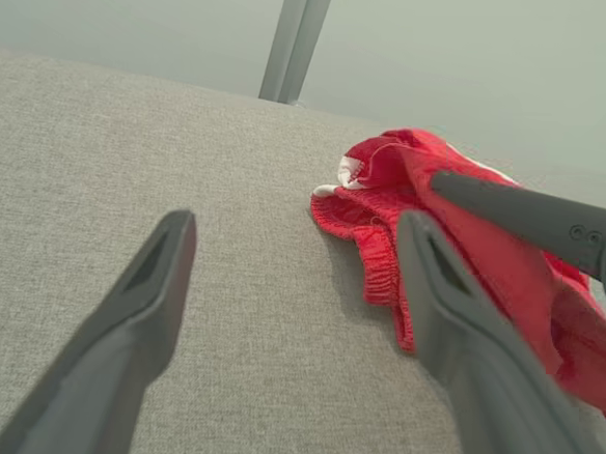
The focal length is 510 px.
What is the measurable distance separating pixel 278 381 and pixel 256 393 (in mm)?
12

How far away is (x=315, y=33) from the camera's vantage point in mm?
758

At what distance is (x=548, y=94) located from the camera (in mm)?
887

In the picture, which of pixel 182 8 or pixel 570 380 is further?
pixel 182 8

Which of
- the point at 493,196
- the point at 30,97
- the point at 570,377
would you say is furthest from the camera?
the point at 30,97

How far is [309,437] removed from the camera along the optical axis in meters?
0.213

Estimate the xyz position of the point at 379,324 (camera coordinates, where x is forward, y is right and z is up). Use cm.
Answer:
(27.0, 4.0, -5.1)

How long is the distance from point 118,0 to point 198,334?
1.993ft

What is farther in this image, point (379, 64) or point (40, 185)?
point (379, 64)

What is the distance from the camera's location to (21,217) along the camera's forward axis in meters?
0.249

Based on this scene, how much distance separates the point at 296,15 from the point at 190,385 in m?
0.642

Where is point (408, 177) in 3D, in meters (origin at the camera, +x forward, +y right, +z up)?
(0.264, 0.054, 0.026)

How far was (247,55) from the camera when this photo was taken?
751 millimetres

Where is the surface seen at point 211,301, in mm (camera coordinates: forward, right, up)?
(247, -45, -36)

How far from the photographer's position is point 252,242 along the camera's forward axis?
28.9 centimetres

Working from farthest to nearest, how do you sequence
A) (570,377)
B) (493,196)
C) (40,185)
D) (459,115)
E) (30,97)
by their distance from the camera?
(459,115), (30,97), (40,185), (570,377), (493,196)

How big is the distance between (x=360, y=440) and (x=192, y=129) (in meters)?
0.248

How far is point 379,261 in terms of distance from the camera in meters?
0.252

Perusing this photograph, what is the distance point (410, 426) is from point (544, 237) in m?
0.104

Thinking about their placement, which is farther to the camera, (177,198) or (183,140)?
(183,140)

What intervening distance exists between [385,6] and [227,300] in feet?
2.107

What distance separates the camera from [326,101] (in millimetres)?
831

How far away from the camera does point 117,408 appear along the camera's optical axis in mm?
69
